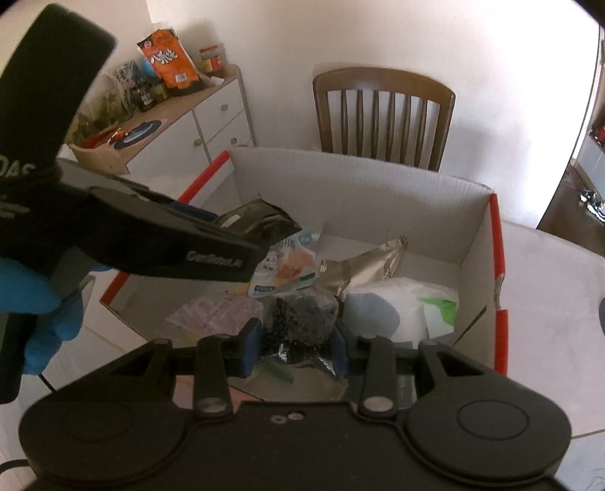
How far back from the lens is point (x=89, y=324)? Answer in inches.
10.8 inches.
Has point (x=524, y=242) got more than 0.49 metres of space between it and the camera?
No.
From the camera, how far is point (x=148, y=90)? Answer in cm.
67.9 centimetres.
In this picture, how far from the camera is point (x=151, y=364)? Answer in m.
0.070 metres.
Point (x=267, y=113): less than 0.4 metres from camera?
No.
